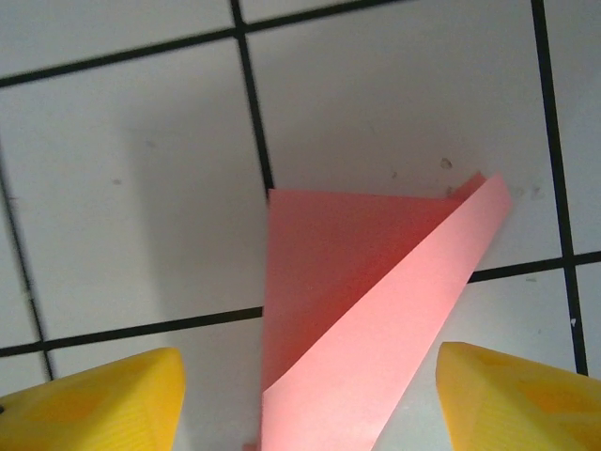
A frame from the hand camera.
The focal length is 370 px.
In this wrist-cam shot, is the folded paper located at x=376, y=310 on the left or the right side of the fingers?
I'm going with right.
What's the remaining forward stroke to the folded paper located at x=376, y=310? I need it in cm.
3.3 cm.
